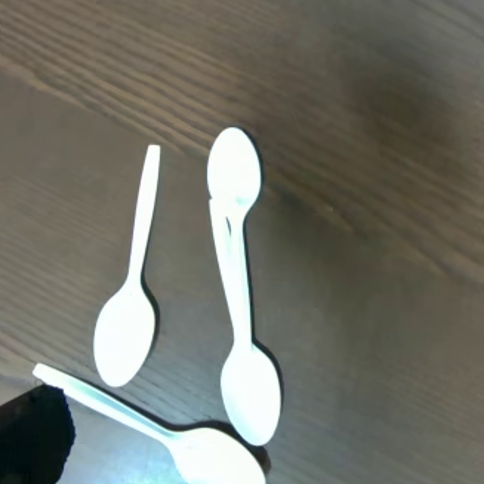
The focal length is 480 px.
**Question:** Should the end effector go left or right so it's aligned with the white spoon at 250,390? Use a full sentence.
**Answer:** Relative to the end effector, the white spoon at 250,390 falls on the left.

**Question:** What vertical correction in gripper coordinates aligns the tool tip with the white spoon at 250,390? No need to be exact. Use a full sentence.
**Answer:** The up/down move of the end effector in its own frame that lines it up with the white spoon at 250,390 is 0.16 m down.

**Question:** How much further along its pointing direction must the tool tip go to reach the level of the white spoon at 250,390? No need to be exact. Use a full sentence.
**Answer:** Ignoring sideways offset, the white spoon at 250,390 is ahead of the fingertips along the tool axis by 0.17 m.

